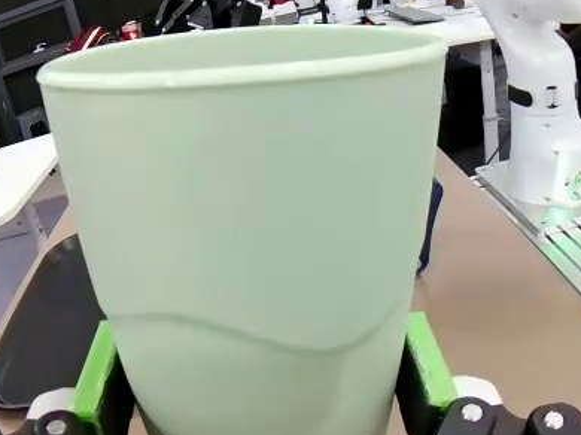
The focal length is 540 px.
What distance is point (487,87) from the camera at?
around 80.1 inches
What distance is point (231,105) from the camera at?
around 2.6 inches
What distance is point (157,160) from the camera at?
around 2.8 inches
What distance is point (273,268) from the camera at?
around 3.2 inches
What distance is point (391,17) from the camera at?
around 94.9 inches
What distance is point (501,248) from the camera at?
around 20.4 inches
